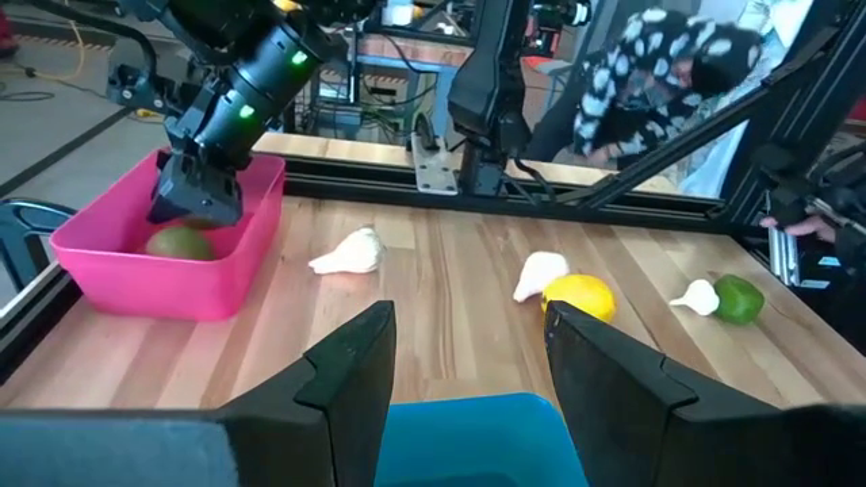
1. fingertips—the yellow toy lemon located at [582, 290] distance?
304 mm.
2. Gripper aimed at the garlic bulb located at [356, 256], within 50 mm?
No.
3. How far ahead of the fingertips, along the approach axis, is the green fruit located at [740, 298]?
291 mm.
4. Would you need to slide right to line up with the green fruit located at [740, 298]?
Yes.
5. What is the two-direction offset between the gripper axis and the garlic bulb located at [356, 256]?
Left by 85 mm; down by 93 mm.
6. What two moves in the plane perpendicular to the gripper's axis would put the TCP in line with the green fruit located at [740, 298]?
Right by 290 mm; down by 139 mm.
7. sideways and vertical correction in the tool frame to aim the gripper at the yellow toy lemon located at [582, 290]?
Right by 119 mm; down by 113 mm.
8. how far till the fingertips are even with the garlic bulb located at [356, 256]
286 mm.
